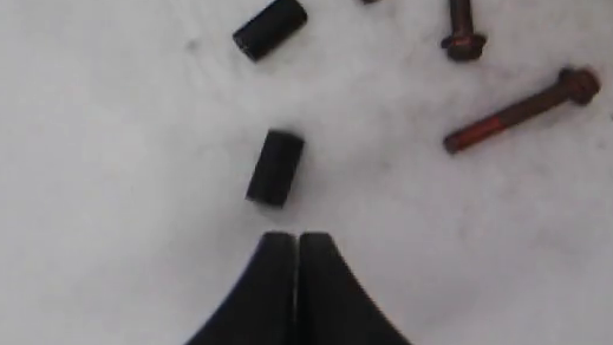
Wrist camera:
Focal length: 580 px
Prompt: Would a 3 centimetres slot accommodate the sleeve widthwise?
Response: yes

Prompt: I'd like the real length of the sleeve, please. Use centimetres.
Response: about 3.7 centimetres

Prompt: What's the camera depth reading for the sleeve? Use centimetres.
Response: about 27.1 centimetres

